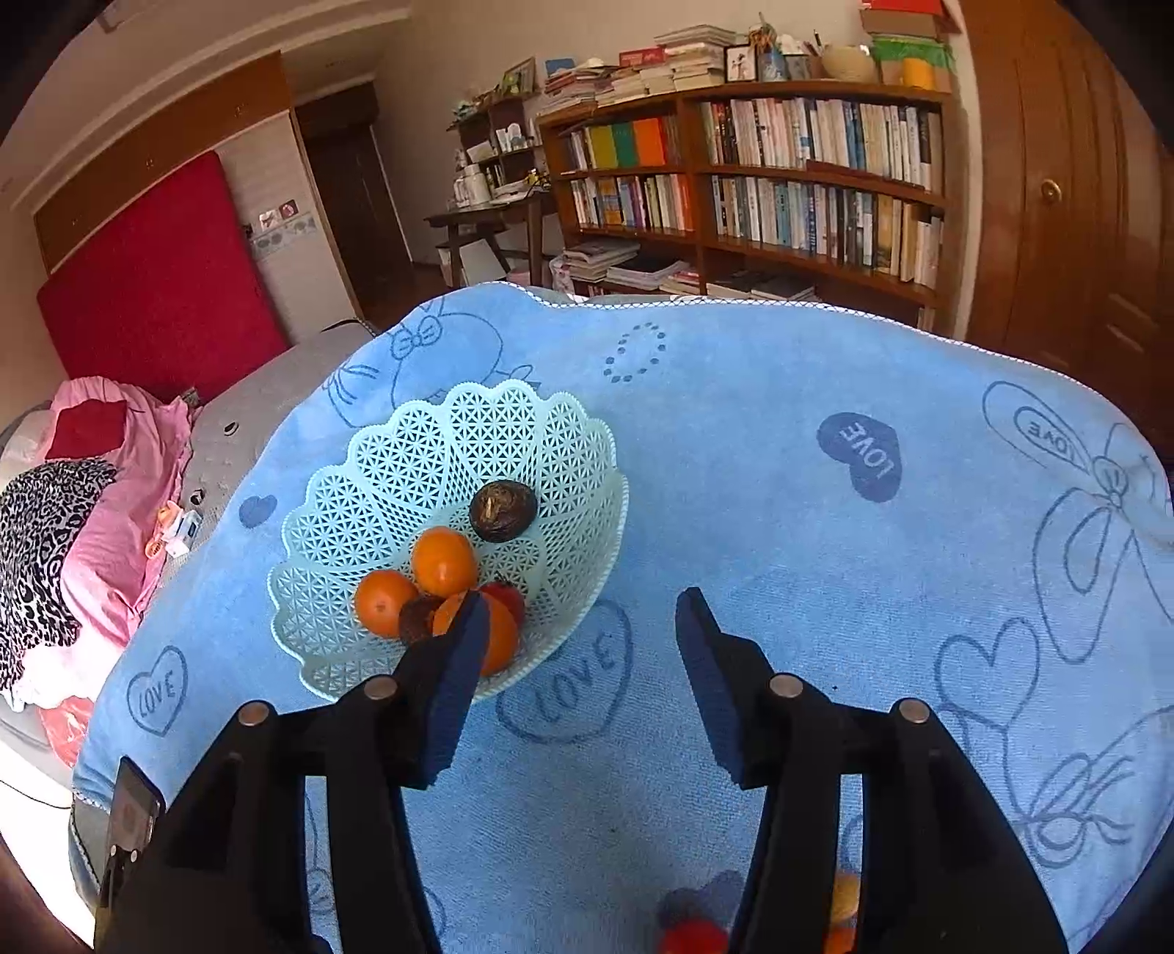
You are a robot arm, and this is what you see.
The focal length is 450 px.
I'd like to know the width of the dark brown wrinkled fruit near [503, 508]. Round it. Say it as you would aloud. four centimetres
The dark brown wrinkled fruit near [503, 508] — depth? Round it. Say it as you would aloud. twenty-six centimetres
